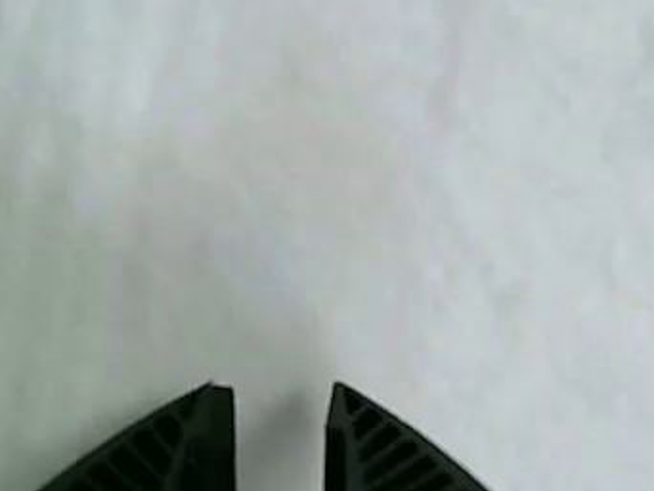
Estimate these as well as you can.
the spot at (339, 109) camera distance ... 13 centimetres
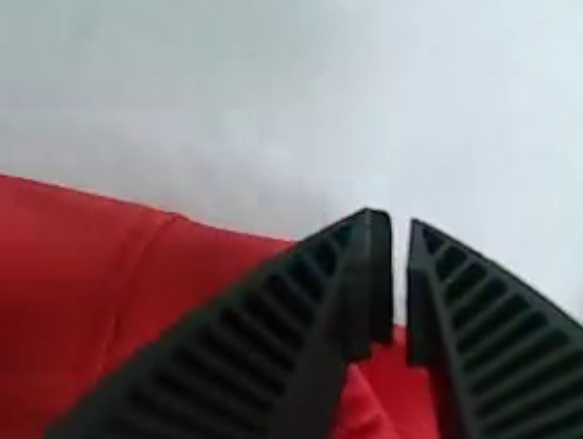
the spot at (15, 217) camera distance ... 15 centimetres
